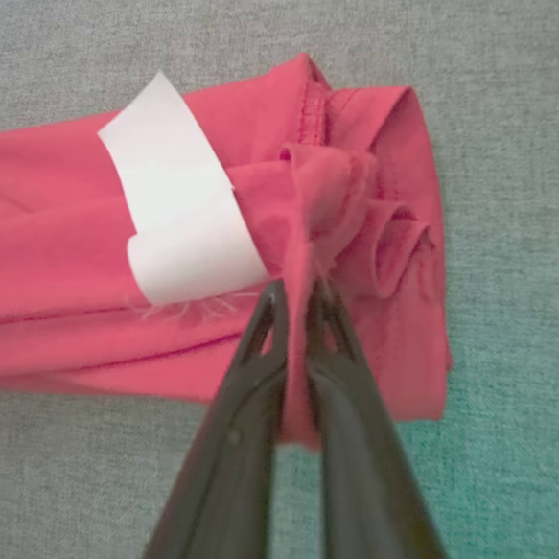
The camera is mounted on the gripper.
<question>How wide does the hand have to open to take the label?</question>
<answer>About 0.026 meters.</answer>
